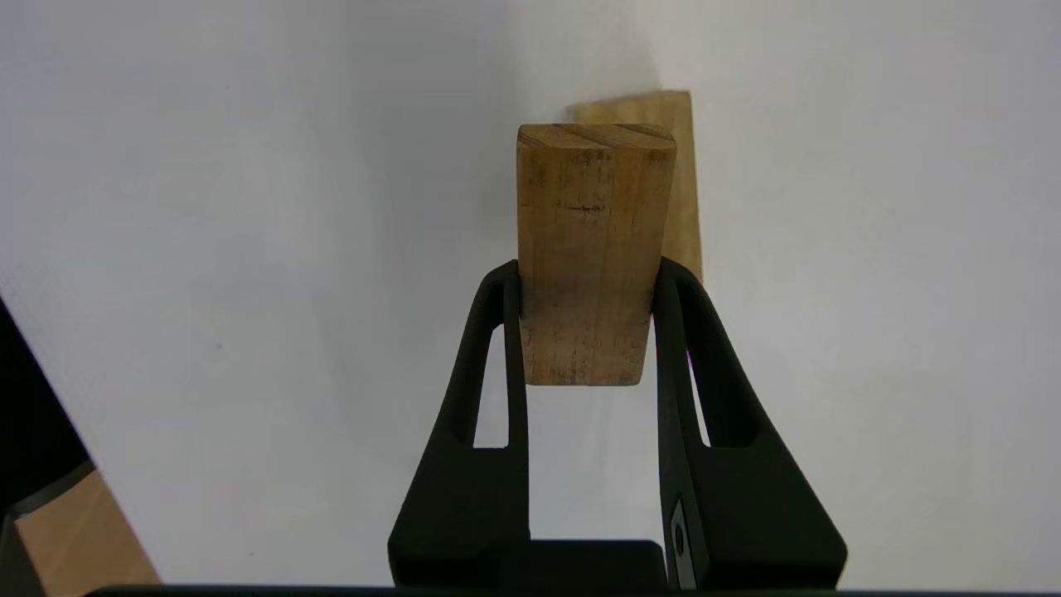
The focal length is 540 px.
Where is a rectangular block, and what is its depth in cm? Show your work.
Location: (591, 248)
Edge pixels: (518, 254), (660, 254)
Span in the image = 660 − 518 = 142 px
True span ≈ 3.2 cm
Distance from the camera = focal length × true span / span in the image = 540 × 3.2 / 142 = 12.2 cm
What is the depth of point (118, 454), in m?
0.240
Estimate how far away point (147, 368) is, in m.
0.228
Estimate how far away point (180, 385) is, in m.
0.232
